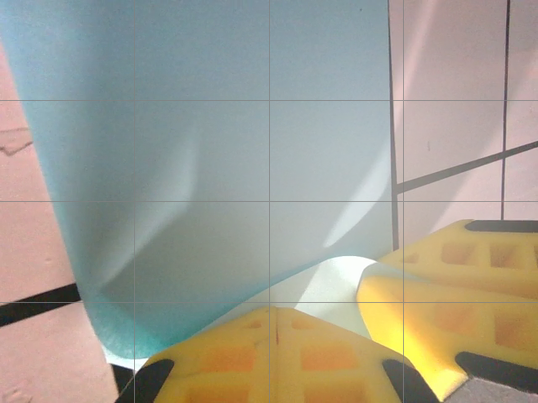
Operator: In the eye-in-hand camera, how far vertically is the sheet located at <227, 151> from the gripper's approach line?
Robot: 4.7cm up.
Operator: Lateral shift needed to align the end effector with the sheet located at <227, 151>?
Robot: 1.1cm to the left.
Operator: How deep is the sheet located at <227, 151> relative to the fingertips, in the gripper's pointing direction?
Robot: 1.0cm.
